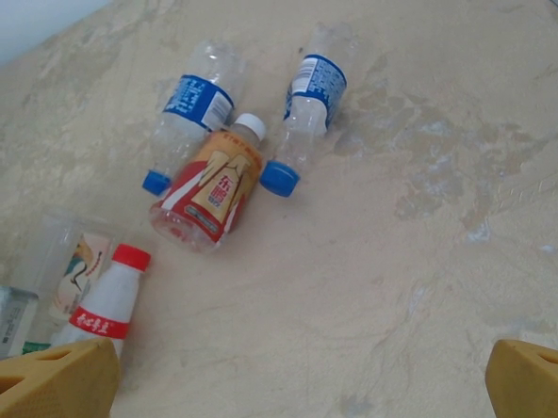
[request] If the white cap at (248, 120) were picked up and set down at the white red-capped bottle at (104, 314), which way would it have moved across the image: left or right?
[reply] left
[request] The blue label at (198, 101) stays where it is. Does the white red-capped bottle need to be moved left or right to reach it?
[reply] right
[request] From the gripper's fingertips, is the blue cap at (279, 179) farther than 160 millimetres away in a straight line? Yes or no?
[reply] yes
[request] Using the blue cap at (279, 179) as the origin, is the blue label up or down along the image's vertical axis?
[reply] up
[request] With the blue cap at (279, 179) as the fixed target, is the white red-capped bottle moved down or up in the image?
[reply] up
